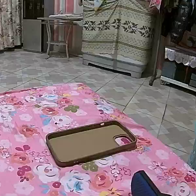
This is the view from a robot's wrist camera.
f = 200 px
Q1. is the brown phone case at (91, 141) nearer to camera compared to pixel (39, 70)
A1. Yes

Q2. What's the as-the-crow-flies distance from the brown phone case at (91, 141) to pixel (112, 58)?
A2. 196cm

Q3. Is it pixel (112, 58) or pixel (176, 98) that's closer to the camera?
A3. Pixel (176, 98)

